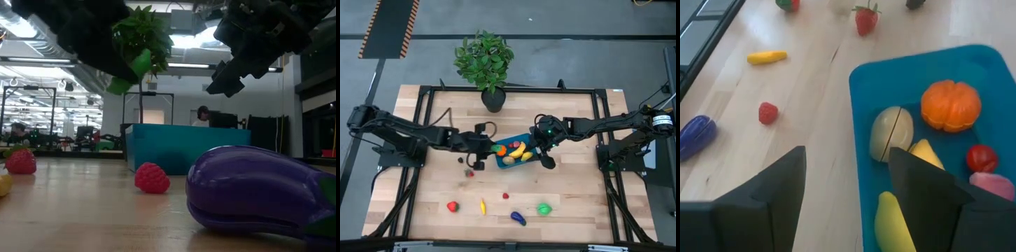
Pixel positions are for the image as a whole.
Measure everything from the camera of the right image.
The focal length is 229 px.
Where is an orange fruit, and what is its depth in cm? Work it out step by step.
Location: (951, 105)
Opposite edges: (944, 130), (956, 83)
Size in pixels = √((956 - 944)² + (130 - 83)²) = 49 px
Physical size ≈ 4.6 cm
Distance = focal length × physical size / size in pixels = 229 × 4.6 / 49 = 21.5 cm
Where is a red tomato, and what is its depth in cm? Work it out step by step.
Location: (981, 157)
Opposite edges: (982, 145), (982, 171)
Size in pixels = 171 - 145 = 26 px
Physical size ≈ 2.4 cm
Distance = focal length × physical size / size in pixels = 229 × 2.4 / 26 = 21.1 cm
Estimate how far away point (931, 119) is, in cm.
22.1
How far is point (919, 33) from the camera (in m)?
0.315
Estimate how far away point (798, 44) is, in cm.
36.6
